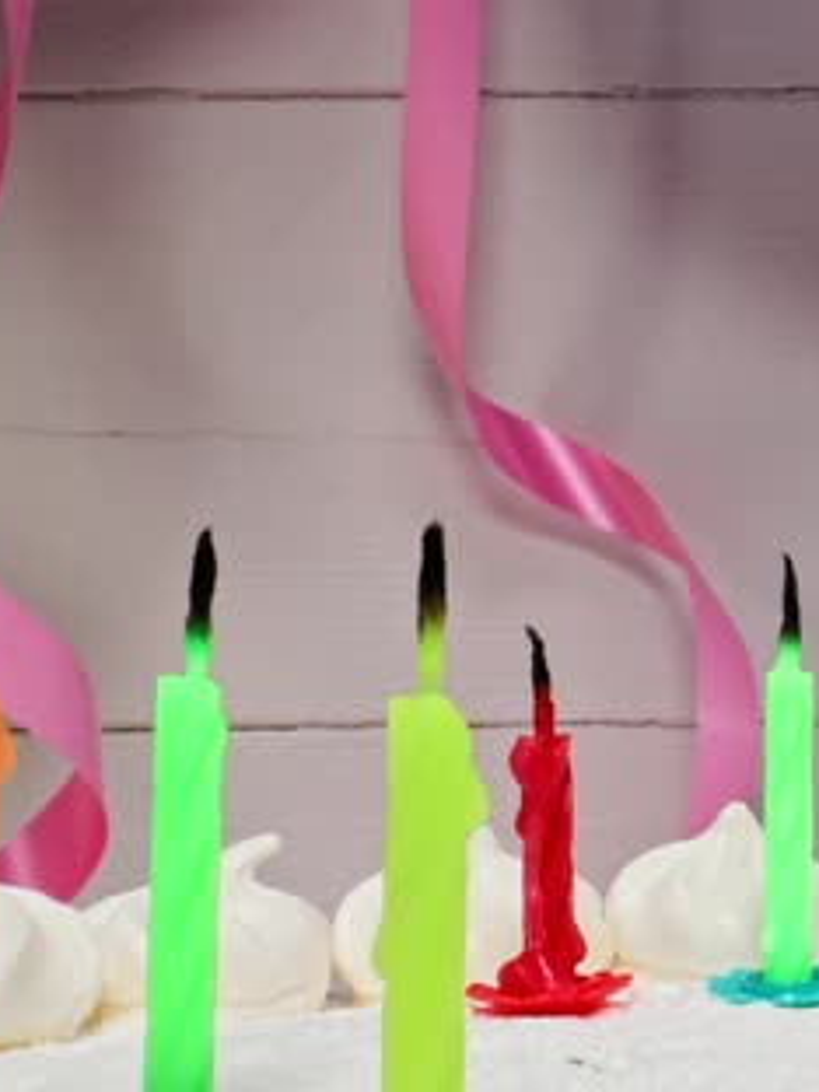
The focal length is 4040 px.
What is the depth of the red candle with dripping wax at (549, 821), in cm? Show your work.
Edge pixels: (537, 631), (476, 1012)
Real span ≈ 3.9 cm
Span in the image = √((537 - 476)² + (1012 - 631)²) = 386 px
Depth = focal length × real span / span in the image = 4040 × 3.9 / 386 = 40.8 cm
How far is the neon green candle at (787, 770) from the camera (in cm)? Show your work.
Edge pixels: (790, 558), (787, 986)
Real span ≈ 4.3 cm
Span in the image = √((790 - 787)² + (986 - 558)²) = 428 px
Depth = focal length × real span / span in the image = 4040 × 4.3 / 428 = 40.6 cm
